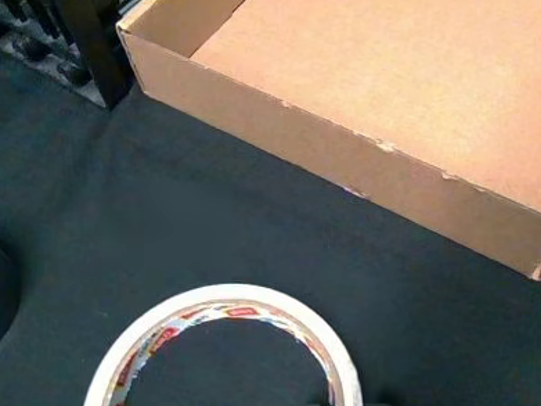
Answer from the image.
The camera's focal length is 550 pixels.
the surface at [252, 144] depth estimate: 25 centimeters
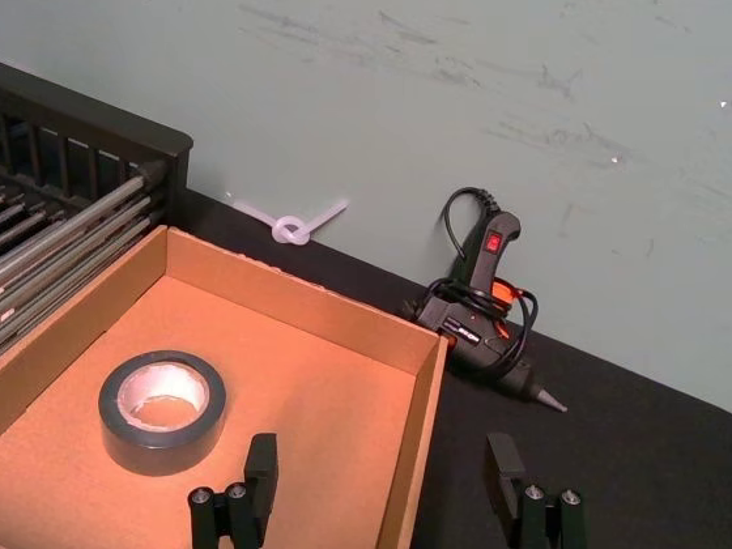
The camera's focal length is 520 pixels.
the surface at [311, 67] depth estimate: 36 centimeters
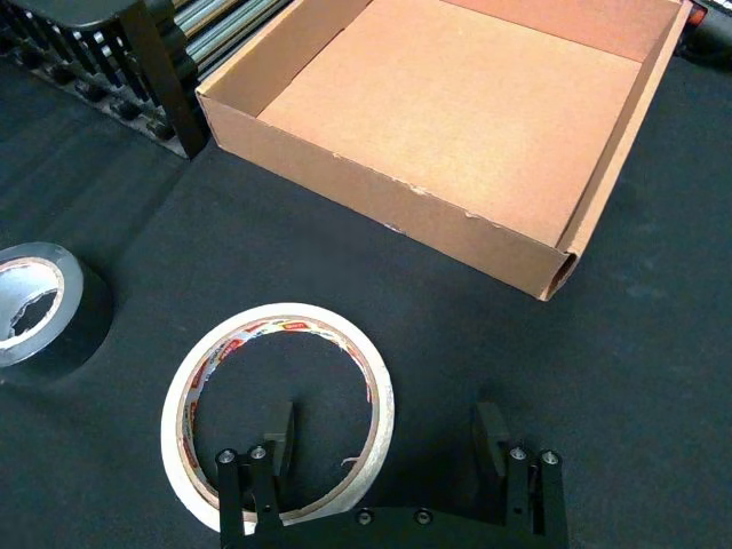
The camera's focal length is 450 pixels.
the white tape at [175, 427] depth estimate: 18 centimeters
